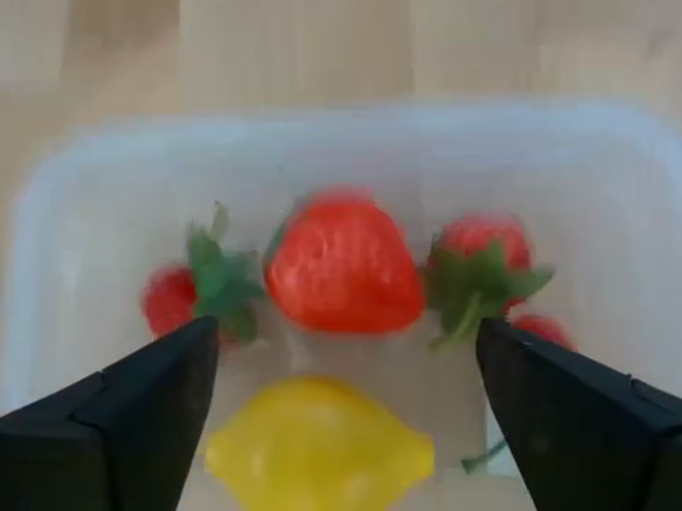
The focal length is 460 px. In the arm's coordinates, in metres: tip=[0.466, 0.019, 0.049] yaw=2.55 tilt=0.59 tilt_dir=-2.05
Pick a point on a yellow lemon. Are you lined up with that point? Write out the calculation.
Yellow lemon: pixel (320, 447)
Where the gripper would land: (351, 348)
Offset right in the picture ≈ -0.009 m
Offset up in the picture ≈ -0.026 m
Picture right, in the arm's axes = (cos(yaw), sin(yaw)) = (cos(2.55), sin(2.55)) = (-0.830, 0.558)
Picture up, in the arm's axes = (-sin(yaw), cos(yaw)) = (-0.558, -0.830)
Move = offset right × picture right + offset up × picture up = -0.009 × (-0.830, 0.558) + (-0.026) × (-0.558, -0.830) = (0.022, 0.017) m
New position = tip + move = (0.466, 0.019) + (0.022, 0.017) = (0.488, 0.036) m
Distance to move = √(0.022² + 0.017²) = 0.028 m
Lined up (within 0.02 m)? 0.028 ≥ 0.02, so no
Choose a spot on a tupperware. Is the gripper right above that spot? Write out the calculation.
Tupperware: pixel (347, 121)
Where the gripper would land: (351, 348)
Offset right in the picture ≈ 0.001 m
Offset up in the picture ≈ 0.083 m
Picture right, in the arm's axes = (cos(yaw), sin(yaw)) = (cos(2.55), sin(2.55)) = (-0.830, 0.558)
Picture up, in the arm's axes = (-sin(yaw), cos(yaw)) = (-0.558, -0.830)
Move = offset right × picture right + offset up × picture up = 0.001 × (-0.830, 0.558) + 0.083 × (-0.558, -0.830) = (-0.047, -0.068) m
New position = tip + move = (0.466, 0.019) + (-0.047, -0.068) = (0.419, -0.049) m
Distance to move = √((-0.047)² + (-0.068)²) = 0.083 m
Lined up (within 0.02 m)? 0.083 ≥ 0.02, so no
